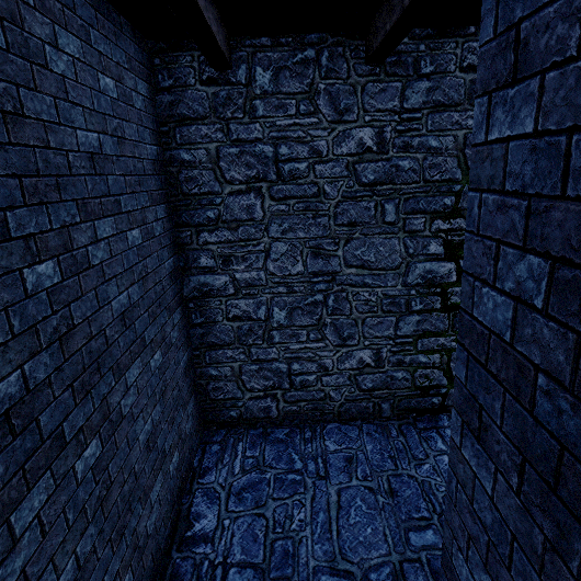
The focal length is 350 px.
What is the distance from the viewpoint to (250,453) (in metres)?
5.76

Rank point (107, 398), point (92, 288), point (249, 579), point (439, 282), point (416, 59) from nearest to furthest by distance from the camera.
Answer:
1. point (92, 288)
2. point (107, 398)
3. point (249, 579)
4. point (416, 59)
5. point (439, 282)

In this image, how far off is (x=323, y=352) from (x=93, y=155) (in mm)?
4242

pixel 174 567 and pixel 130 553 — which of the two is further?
pixel 174 567

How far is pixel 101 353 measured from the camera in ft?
10.2

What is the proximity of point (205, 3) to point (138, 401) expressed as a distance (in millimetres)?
3903

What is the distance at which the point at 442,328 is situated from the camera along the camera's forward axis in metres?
5.76

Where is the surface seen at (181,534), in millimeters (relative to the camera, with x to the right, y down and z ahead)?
(-1345, 3009, 4584)

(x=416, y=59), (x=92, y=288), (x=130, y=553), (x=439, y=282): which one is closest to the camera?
(x=92, y=288)

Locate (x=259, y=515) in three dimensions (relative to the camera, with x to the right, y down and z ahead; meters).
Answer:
(-0.39, 2.90, 4.74)

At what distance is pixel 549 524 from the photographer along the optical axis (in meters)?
1.21

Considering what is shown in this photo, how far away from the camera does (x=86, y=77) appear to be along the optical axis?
118 inches

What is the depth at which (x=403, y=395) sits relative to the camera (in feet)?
20.2

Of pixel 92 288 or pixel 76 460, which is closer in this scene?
pixel 76 460

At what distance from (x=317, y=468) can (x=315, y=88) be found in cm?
544

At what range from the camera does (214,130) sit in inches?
187

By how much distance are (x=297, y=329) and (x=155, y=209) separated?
279 cm

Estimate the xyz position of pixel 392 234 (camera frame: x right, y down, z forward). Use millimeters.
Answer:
(1564, -871, 5249)

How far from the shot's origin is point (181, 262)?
536 centimetres

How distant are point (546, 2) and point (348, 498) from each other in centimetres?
533

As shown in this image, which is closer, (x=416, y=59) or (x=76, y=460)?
(x=76, y=460)

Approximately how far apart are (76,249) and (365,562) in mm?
4417

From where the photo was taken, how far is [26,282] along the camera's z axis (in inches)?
89.6
